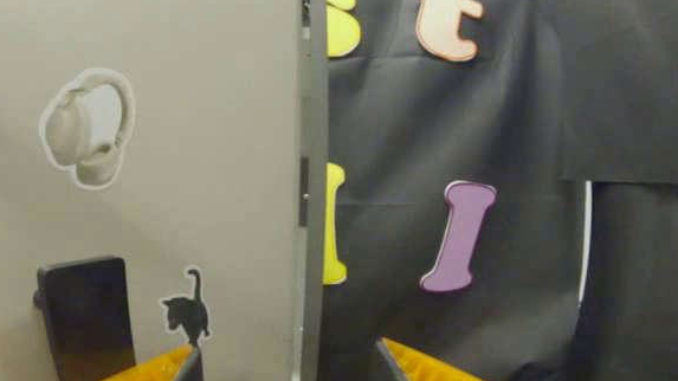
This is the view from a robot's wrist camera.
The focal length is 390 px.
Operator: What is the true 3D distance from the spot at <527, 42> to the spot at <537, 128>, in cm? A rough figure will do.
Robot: Roughly 25 cm.
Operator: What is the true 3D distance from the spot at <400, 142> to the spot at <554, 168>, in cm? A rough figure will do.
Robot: Roughly 40 cm.
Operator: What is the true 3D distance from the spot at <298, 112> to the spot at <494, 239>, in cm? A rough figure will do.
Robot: Roughly 68 cm.
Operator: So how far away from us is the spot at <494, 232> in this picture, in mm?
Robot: Roughly 816 mm.
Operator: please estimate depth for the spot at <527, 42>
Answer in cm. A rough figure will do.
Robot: Roughly 81 cm.
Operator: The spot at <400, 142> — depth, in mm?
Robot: Roughly 810 mm.
